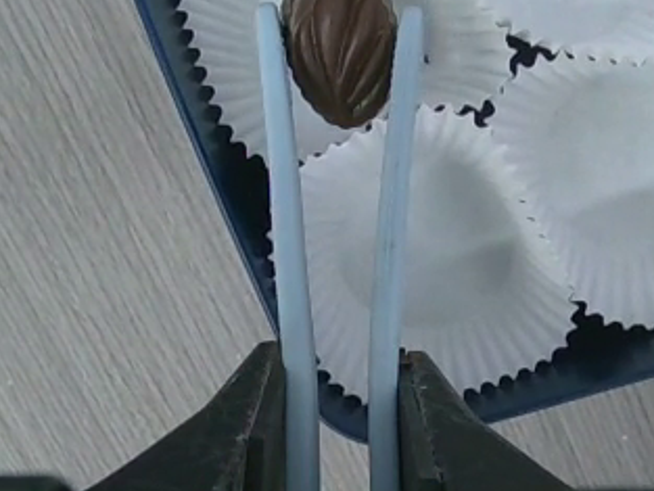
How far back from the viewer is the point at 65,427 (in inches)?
10.14

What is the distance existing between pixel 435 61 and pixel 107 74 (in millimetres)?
95

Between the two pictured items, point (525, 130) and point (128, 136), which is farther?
point (128, 136)

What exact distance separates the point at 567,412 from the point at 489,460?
154mm

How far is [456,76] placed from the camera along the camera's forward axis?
0.191 meters

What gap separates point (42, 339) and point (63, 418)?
0.026 metres

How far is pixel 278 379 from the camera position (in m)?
0.121

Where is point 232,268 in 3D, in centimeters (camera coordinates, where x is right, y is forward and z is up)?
(-2.7, 23.8, -0.7)

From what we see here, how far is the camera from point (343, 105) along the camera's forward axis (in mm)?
159

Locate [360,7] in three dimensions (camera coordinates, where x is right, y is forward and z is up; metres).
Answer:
(0.006, 0.156, 0.045)

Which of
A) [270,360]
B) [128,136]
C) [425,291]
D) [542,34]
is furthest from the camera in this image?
[128,136]

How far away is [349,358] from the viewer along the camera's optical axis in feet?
0.634

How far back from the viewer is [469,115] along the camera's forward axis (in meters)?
0.191

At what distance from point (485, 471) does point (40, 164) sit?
19.0 cm

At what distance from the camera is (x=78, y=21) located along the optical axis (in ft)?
0.751

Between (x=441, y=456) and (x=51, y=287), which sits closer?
(x=441, y=456)

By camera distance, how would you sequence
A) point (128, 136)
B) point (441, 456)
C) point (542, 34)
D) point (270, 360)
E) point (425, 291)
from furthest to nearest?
point (128, 136)
point (425, 291)
point (542, 34)
point (270, 360)
point (441, 456)

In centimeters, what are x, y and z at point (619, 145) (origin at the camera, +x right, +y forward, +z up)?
(7.0, 19.2, 2.4)

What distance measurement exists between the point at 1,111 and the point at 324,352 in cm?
12.2

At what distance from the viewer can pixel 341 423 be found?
180 millimetres

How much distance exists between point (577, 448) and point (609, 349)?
0.060 m

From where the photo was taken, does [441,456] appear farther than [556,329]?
No

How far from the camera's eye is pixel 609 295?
0.191 metres
